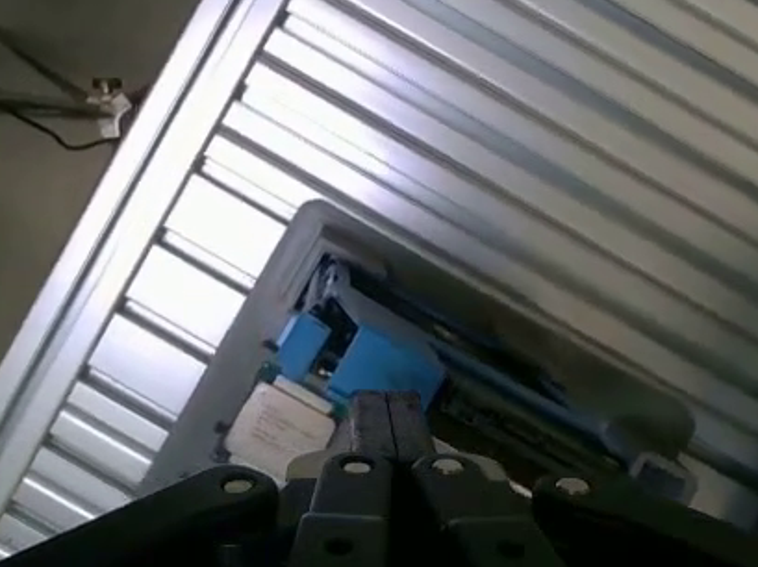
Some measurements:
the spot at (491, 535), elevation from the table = 26.4 centimeters.
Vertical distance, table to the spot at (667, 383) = 0.0 centimeters.
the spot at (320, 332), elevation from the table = 16.3 centimeters.
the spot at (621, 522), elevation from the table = 25.6 centimeters.
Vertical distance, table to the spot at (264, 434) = 2.1 centimeters.
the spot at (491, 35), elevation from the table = 0.0 centimeters.
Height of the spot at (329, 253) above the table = 4.4 centimeters.
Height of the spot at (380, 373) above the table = 16.0 centimeters.
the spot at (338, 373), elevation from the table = 16.1 centimeters.
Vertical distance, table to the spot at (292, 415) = 2.1 centimeters.
